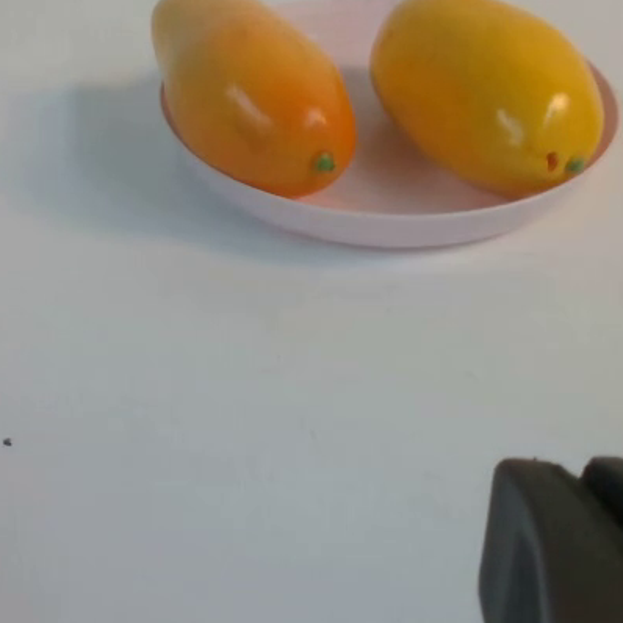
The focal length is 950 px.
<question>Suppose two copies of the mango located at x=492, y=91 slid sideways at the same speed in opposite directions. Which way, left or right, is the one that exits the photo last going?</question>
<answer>Left</answer>
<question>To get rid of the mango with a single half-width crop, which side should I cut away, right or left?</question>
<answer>Right</answer>
